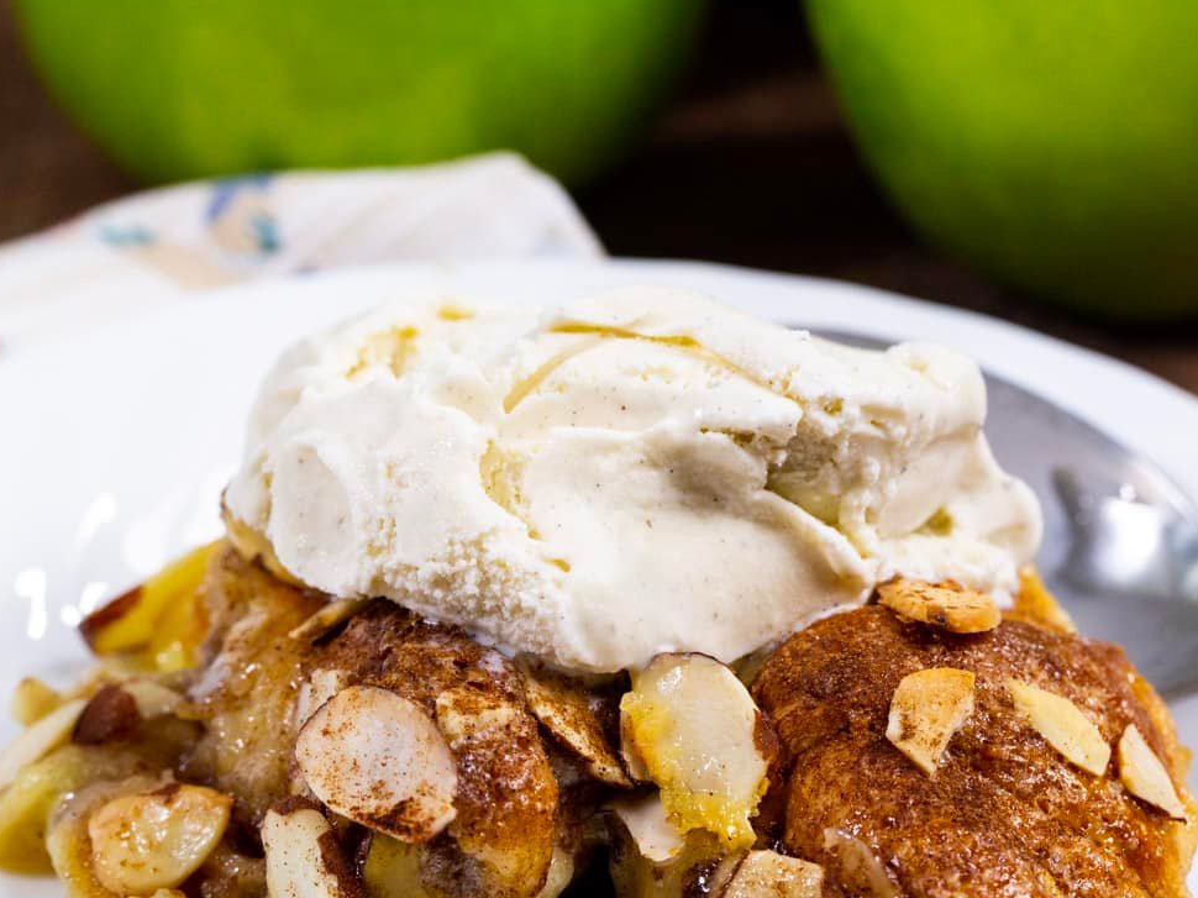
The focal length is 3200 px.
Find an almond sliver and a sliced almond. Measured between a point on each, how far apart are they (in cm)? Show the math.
Almond sliver: at (940, 605), depth ≈ 25.0 cm
Sliced almond: at (698, 744), depth ≈ 24.0 cm
Offset in the image plane ≈ 2.1 cm
Depth offset = 25.0 - 24.0 = 1.0 cm
Distance = √(offset in the image plane² + depth offset²) = √(2.1² + 1.0²) = 2.3 cm
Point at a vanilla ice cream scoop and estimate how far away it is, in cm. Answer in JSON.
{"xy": [624, 474], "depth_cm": 25.2}
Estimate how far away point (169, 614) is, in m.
0.280
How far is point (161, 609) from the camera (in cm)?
28.0
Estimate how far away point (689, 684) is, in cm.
24.4
